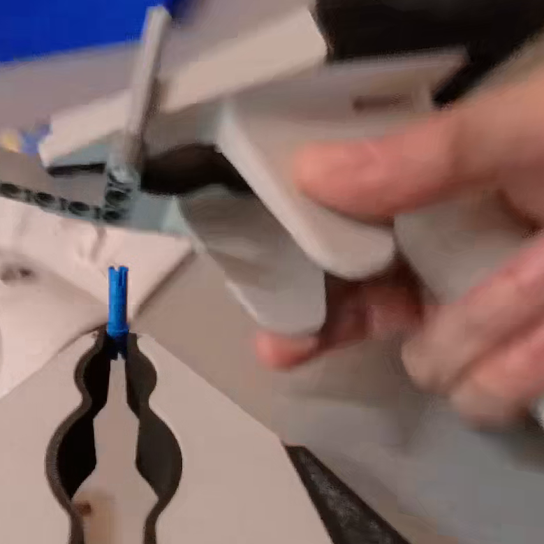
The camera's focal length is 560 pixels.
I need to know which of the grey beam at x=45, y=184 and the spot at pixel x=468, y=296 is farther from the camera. The spot at pixel x=468, y=296.
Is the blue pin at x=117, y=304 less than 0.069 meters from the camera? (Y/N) N.
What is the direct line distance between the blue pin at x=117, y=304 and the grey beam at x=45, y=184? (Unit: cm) I get 3.4 centimeters.
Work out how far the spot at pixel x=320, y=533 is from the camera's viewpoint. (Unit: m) 0.079 meters.
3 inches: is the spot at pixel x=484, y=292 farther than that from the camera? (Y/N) Y.
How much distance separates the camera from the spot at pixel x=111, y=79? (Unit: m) The spot at pixel x=111, y=79 sits about 0.424 meters away.
